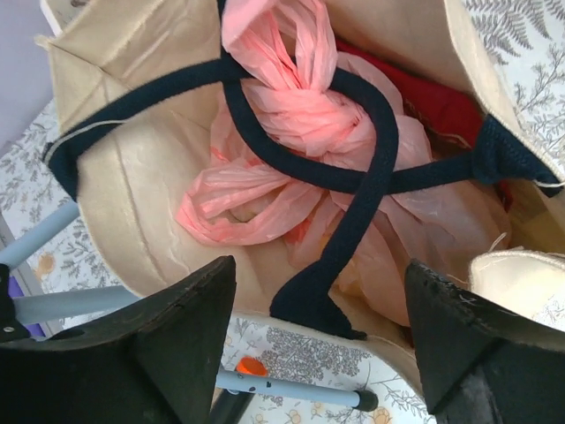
remaining fingertip advance to the beige canvas tote at (150, 168) (cm): 9.2
the pink plastic grocery bag at (244, 199) left/right of gripper: left
gripper advance to level with the pink plastic grocery bag at (244, 199) (cm): 9.1
the beige canvas tote at (150, 168) horizontal side vs hand: left
